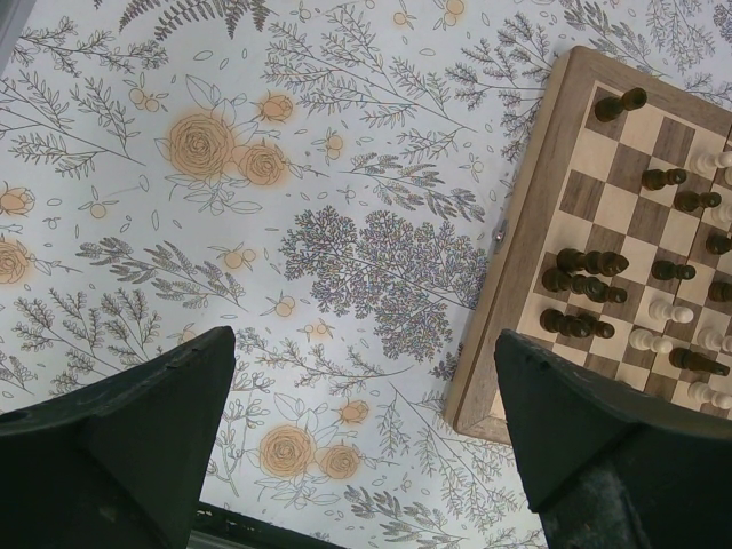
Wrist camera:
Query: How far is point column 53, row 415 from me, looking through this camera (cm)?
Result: 7.3 centimetres, roughly.
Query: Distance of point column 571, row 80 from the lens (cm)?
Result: Somewhere near 31.0 centimetres.
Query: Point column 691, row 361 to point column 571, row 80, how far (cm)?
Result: Roughly 23.1 centimetres in a straight line.
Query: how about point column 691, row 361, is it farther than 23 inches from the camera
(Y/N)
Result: N
